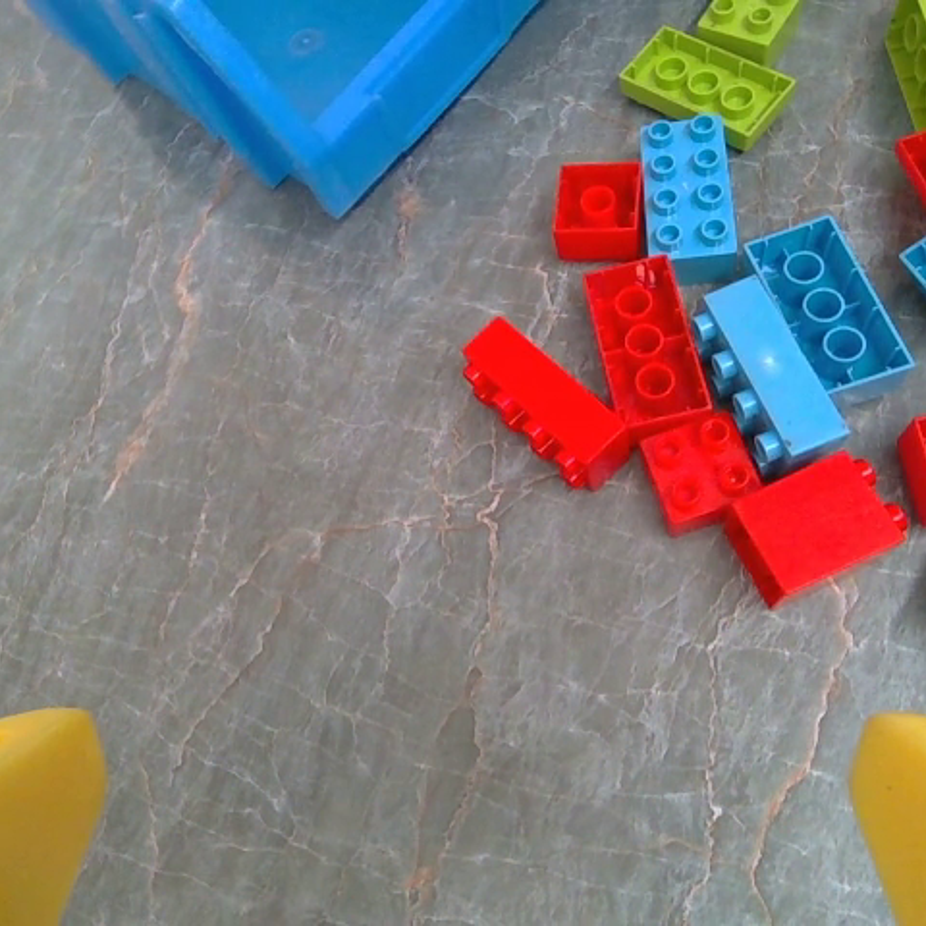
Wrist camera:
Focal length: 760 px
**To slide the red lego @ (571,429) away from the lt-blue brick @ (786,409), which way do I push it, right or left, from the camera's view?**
left

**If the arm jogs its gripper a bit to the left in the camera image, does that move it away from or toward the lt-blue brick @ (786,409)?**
away from

